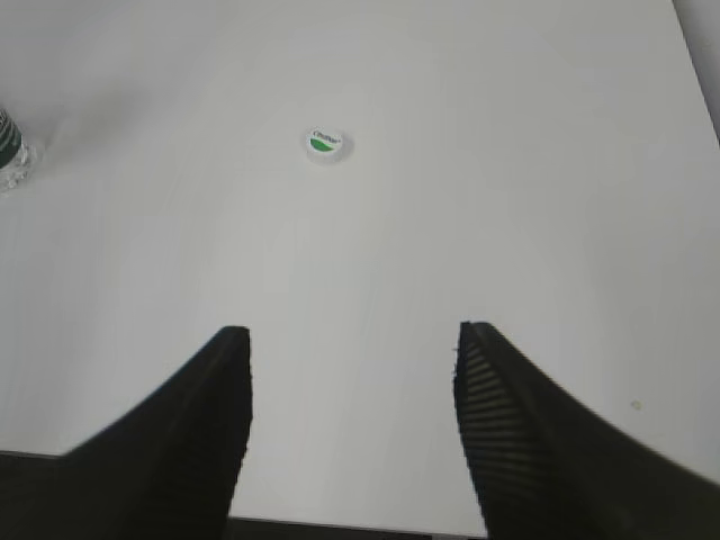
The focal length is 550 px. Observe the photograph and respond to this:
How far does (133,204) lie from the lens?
0.42 metres

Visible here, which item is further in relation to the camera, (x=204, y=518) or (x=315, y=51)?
(x=315, y=51)

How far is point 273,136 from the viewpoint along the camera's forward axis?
1.518 feet

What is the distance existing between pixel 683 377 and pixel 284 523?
0.27 metres

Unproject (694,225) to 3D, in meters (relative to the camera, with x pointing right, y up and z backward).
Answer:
(0.260, 0.019, -0.436)

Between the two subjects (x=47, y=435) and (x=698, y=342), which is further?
(x=698, y=342)

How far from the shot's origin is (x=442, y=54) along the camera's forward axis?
0.52 meters

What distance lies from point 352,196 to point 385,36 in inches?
7.54

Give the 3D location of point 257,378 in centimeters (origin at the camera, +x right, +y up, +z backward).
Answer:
(-6.8, -8.4, -35.8)

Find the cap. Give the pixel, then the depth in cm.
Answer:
(325, 143), 45.3 cm

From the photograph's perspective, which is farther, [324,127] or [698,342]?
[324,127]

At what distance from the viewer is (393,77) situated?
506mm

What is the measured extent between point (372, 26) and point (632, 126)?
0.843 feet

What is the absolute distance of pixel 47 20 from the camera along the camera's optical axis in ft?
1.71

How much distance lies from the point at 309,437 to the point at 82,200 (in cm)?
24.9

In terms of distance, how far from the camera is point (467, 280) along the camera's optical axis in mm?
402

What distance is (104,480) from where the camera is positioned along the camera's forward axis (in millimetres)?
66

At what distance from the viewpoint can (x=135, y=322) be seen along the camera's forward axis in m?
0.37
